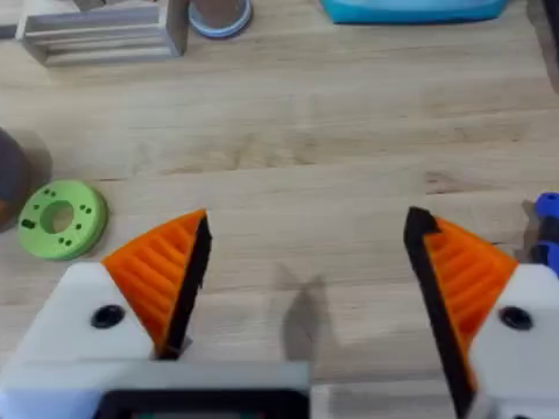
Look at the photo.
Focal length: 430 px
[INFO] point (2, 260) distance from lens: 47.8 centimetres
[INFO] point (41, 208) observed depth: 47.1 centimetres
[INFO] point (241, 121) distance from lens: 50.0 centimetres
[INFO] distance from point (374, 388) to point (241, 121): 31.8 centimetres
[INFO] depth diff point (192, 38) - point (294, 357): 14.4 centimetres
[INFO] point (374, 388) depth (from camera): 38.9 centimetres
